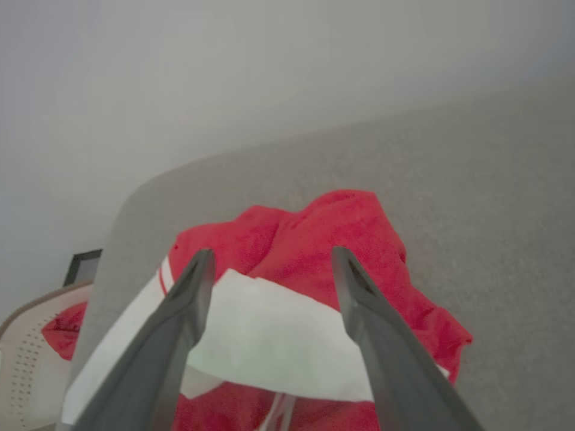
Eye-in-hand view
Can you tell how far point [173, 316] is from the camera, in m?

It's about 0.074 m away.

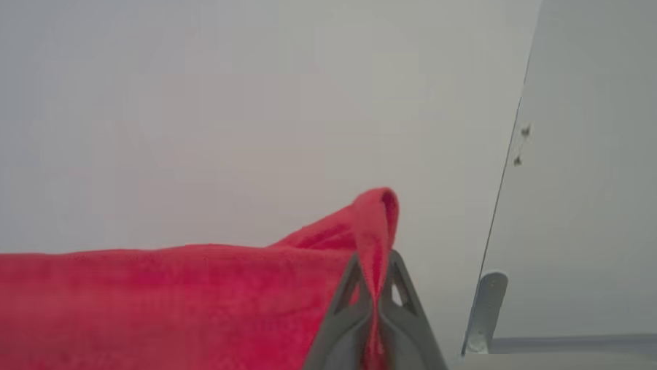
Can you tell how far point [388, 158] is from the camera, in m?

It's about 0.354 m away.

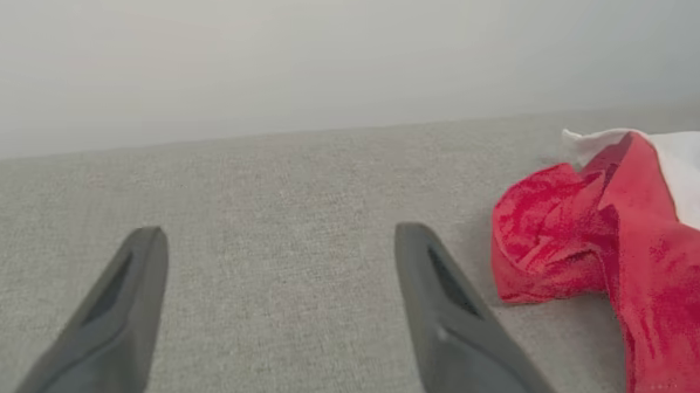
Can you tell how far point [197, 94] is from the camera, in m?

It's about 0.557 m away.

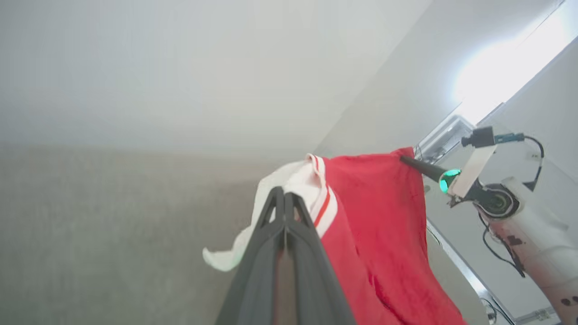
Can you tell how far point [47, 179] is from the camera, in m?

It's about 0.218 m away.

